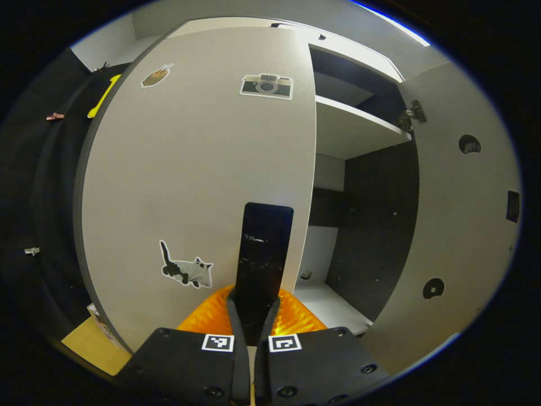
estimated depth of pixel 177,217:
13.2 centimetres
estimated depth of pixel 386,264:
28.7 centimetres
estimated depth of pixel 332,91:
34.4 centimetres
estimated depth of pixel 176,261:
13.2 centimetres
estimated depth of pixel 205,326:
7.3 centimetres
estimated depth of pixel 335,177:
47.8 centimetres
